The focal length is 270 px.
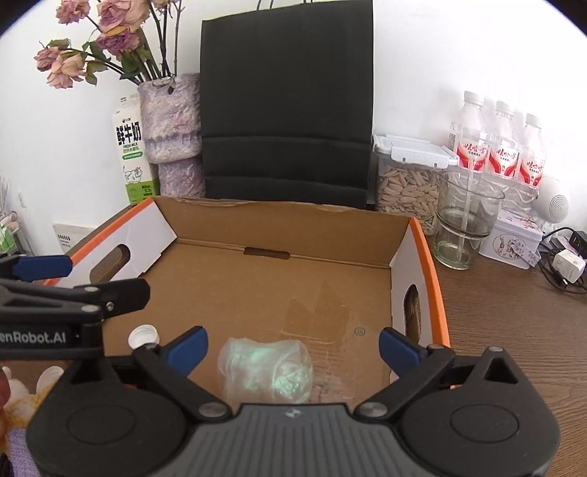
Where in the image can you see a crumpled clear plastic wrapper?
(266,369)

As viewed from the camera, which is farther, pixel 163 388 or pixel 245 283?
pixel 245 283

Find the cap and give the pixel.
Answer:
(144,336)

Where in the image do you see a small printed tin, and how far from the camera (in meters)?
(507, 241), 0.300 meters

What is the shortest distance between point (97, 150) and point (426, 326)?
83.7 centimetres

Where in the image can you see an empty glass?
[466, 217]

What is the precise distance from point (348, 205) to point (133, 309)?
308mm

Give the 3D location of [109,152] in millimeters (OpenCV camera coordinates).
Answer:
(-492, -299, 557)

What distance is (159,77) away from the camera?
31.9cm

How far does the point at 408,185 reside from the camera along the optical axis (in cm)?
33.3

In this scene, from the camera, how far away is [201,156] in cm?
43.0

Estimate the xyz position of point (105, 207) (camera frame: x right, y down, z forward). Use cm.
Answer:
(-58.2, -17.5, 68.0)

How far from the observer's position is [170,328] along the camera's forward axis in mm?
240

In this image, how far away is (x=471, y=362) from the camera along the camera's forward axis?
0.075m

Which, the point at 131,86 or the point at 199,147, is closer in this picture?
the point at 199,147

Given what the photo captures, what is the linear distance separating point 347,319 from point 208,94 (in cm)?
35.8

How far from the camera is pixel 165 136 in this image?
368mm

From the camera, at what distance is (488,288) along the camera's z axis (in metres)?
0.274

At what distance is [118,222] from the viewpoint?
0.892 feet

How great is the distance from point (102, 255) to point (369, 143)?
0.342 meters

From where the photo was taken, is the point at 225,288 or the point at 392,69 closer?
the point at 225,288
